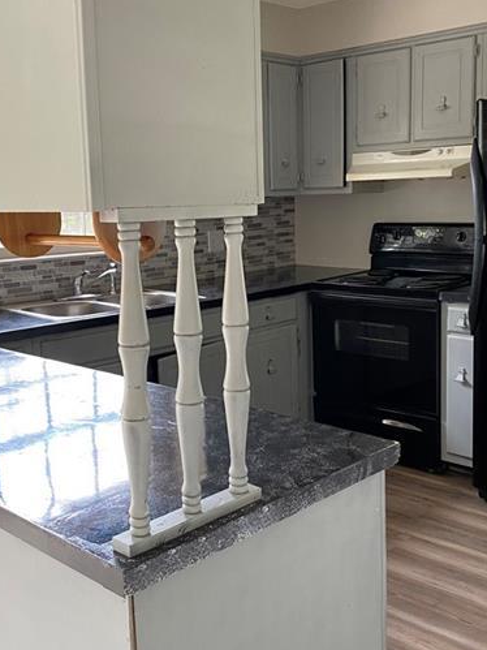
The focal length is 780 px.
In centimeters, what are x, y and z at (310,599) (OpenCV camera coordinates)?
(11, 47, 132)

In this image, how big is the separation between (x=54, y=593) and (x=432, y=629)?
1542 millimetres

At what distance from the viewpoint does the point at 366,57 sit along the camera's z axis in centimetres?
394

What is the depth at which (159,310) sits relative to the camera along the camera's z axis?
3.12 meters

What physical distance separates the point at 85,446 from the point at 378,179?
2773 mm

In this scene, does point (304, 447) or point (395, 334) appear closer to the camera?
point (304, 447)

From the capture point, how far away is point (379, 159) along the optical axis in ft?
12.8

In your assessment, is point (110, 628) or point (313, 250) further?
point (313, 250)

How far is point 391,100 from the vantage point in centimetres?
385

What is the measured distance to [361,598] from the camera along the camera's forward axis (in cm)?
142

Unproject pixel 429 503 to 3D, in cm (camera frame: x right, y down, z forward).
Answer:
(79, 76, 329)

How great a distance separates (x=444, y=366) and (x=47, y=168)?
278cm

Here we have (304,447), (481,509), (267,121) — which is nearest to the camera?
(304,447)

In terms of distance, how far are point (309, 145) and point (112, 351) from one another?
181 cm

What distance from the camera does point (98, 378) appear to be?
200 cm

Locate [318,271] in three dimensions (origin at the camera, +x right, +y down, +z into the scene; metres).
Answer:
(0.42, -0.30, 4.37)

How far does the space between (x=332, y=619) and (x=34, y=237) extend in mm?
832

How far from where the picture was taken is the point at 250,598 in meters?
1.22

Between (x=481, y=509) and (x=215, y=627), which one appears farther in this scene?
(x=481, y=509)

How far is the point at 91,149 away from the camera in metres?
0.90

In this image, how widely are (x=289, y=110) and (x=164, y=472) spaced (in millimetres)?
3244

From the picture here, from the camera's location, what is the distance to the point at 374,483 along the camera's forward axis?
1.40m

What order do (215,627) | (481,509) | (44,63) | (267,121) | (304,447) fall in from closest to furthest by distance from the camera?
(44,63), (215,627), (304,447), (481,509), (267,121)
